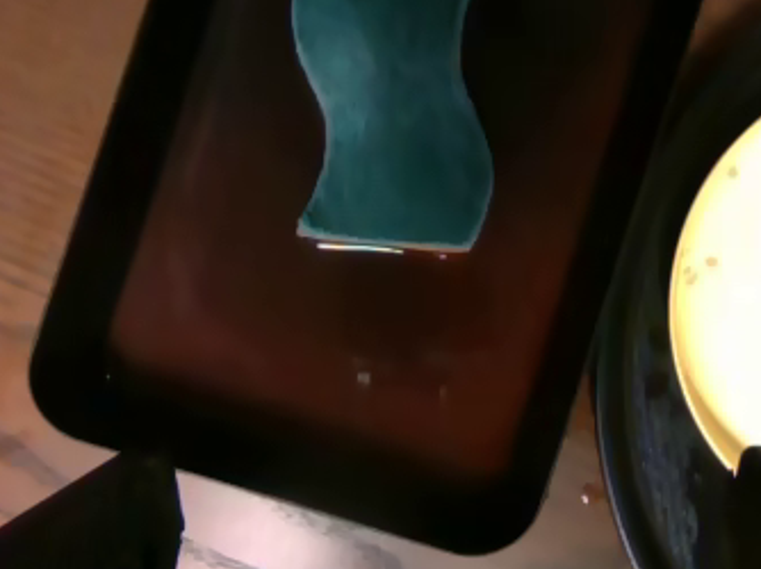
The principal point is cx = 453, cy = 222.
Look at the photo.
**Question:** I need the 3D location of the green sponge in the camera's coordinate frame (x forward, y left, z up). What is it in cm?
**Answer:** (27.2, 2.5, 5.0)

